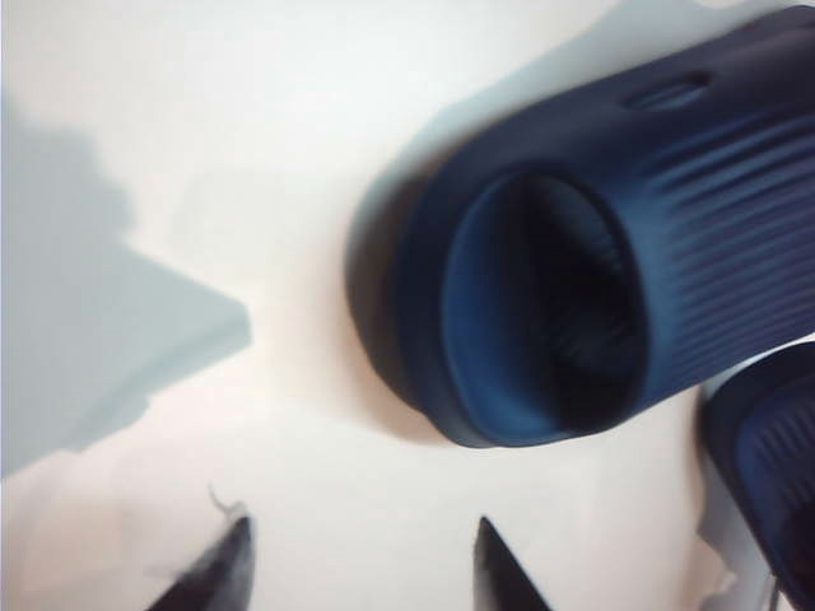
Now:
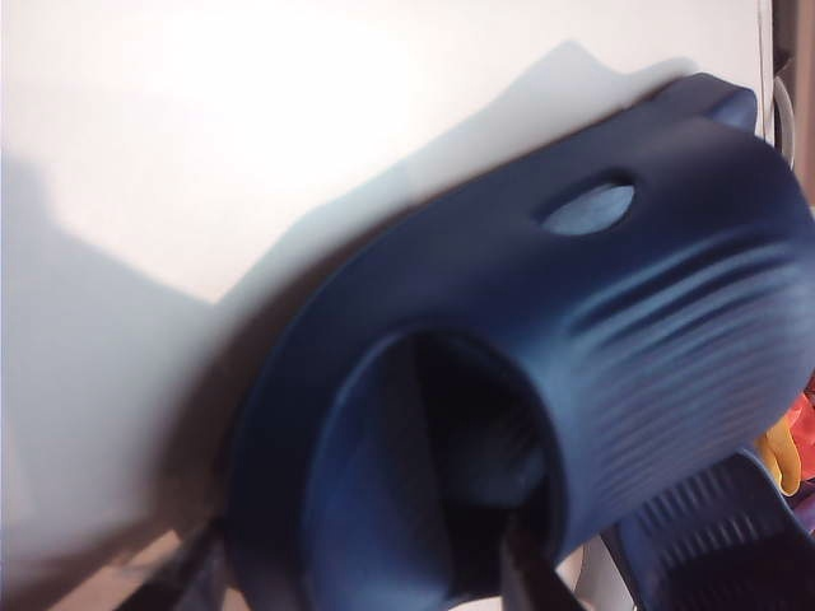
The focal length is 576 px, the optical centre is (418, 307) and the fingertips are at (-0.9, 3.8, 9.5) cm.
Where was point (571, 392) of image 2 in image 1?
[645, 218]
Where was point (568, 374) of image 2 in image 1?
[643, 204]
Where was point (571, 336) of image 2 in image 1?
[645, 177]
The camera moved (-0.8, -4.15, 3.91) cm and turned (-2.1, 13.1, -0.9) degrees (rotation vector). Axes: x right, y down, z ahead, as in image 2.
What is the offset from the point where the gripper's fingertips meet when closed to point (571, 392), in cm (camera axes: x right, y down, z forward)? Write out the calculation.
Same point in image 1: (645, 218)
Lens distortion: small
Without the rotation = (645, 218) rotated by (2.1, -13.1, 0.9) degrees = (505, 205)
Disparity in y = 205 - 392 = -187 px
Pixels from centre = 205 - 307 = -102 px
Depth = (focal length * move down - pixels from centre * move ahead) / disparity = (576 * (-4.15) - (-102) * 3.91) / (-187) = (-2390.4 - (-398.82)) / (-187) = -1991.58 / (-187) = 10.7 cm
Right of the camera = (x - centre x) * depth / focal length = (571 - 418) * 10.7 / 576 = 2.8 cm
Down from the camera = (y - centre y) * depth / focal length = (392 - 307) * 10.7 / 576 = 1.6 cm
Offset = (right, down, depth) - fingertips = (2.8, 1.6, 10.7) - (-0.9, 3.8, 9.5) = (3.7, -2.2, 1.2) cm
Between the fingers? no
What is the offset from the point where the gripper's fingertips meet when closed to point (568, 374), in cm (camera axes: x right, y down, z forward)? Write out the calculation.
Same point in image 1: (643, 204)
Lens distortion: small
Without the rotation = (643, 204) rotated by (2.1, -13.1, 0.9) degrees = (504, 191)
Disparity in y = 191 - 374 = -183 px
Pixels from centre = 191 - 307 = -116 px
Depth = (focal length * move down - pixels from centre * move ahead) / disparity = (576 * (-4.15) - (-116) * 3.91) / (-183) = (-2390.4 - (-453.56)) / (-183) = -1936.84 / (-183) = 10.6 cm
Right of the camera = (x - centre x) * depth / focal length = (568 - 418) * 10.6 / 576 = 2.8 cm
Down from the camera = (y - centre y) * depth / focal length = (374 - 307) * 10.6 / 576 = 1.2 cm
Offset = (right, down, depth) - fingertips = (2.8, 1.2, 10.6) - (-0.9, 3.8, 9.5) = (3.7, -2.6, 1.1) cm
Between the fingers? no
